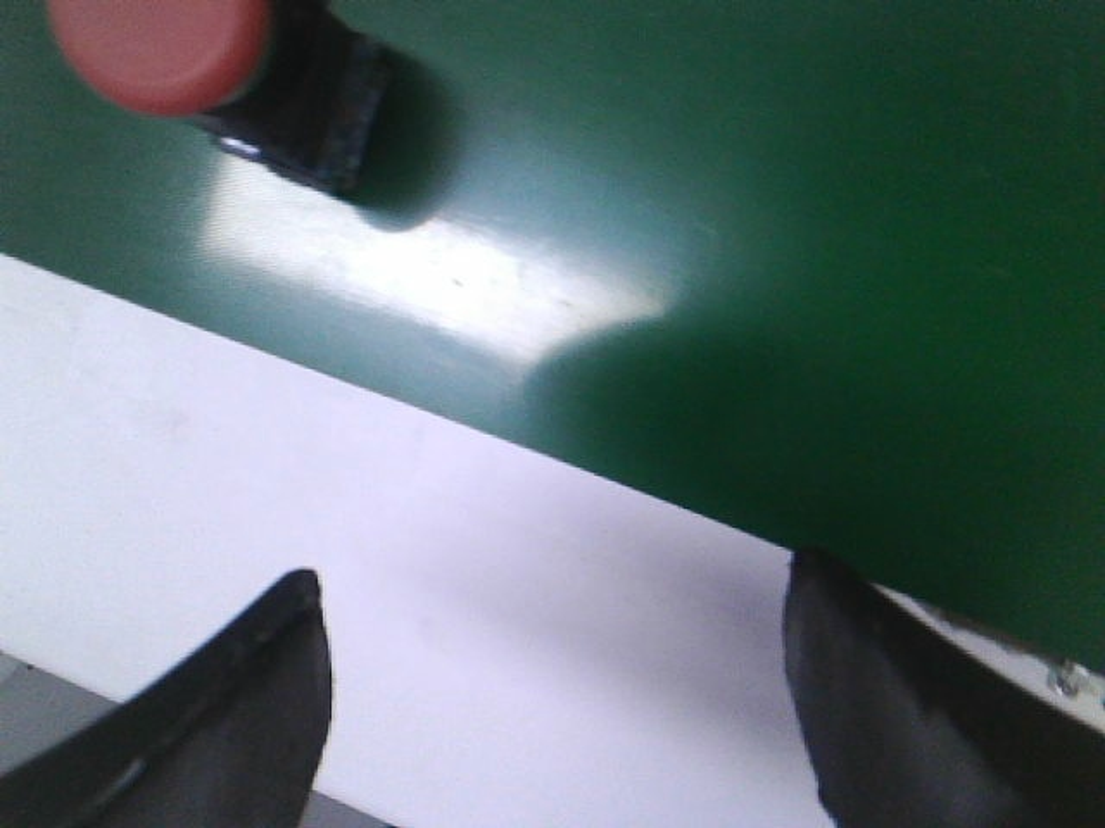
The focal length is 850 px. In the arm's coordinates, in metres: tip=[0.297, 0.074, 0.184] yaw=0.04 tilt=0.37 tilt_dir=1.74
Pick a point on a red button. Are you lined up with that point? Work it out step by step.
Red button: at (156, 56)
Going straight down, the gripper lands at: (589, 491)
Offset right in the image ≈ -0.049 m
Offset up in the image ≈ 0.075 m
Image right, in the arm's axes = (cos(yaw), sin(yaw)) = (cos(0.04), sin(0.04)) = (0.999, 0.040)
Image up, in the arm's axes = (-sin(yaw), cos(yaw)) = (-0.040, 0.999)
Move = offset right * image right + offset up * image up = -0.049 * (0.999, 0.040) + 0.075 * (-0.040, 0.999) = (-0.052, 0.073) m
Goal = tip + move = (0.297, 0.074) + (-0.052, 0.073) = (0.245, 0.147) m
Length of the move = sqrt((-0.052)^2 + 0.073^2) = 0.090 m
Lined up (within 0.02 m)? 0.090 >= 0.02, so no
